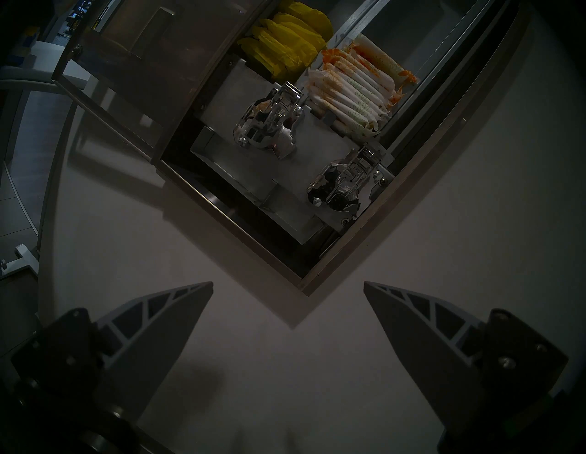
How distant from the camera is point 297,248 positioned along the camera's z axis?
0.31 metres

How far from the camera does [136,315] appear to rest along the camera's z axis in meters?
0.07

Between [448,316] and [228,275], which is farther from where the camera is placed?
[228,275]

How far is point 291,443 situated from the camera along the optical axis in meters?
0.46

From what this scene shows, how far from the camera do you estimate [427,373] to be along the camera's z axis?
0.07m

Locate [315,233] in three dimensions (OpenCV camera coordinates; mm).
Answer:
(35, 11, 299)

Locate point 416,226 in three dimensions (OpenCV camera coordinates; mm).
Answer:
(188, 2, 315)

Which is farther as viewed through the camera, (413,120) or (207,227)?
(207,227)

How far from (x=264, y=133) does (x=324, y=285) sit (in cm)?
24.5

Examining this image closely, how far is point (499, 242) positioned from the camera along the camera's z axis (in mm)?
295

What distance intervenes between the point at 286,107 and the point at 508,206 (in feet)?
1.17

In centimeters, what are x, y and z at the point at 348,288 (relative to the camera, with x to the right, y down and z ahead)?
(9.6, 10.2, 35.3)

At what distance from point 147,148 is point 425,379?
0.41 meters

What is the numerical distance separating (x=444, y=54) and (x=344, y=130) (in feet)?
0.57

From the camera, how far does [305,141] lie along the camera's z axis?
282 millimetres

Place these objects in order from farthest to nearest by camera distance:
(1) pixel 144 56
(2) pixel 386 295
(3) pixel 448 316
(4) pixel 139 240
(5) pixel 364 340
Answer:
1. (4) pixel 139 240
2. (5) pixel 364 340
3. (1) pixel 144 56
4. (2) pixel 386 295
5. (3) pixel 448 316

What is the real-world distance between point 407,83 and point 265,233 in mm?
269

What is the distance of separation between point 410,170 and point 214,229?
30.4 centimetres

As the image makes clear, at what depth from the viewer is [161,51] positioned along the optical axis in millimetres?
275

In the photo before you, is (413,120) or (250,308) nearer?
(413,120)

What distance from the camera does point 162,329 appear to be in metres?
0.07

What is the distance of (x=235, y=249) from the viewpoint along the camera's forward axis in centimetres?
37.4

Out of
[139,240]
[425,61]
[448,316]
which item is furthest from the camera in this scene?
[139,240]
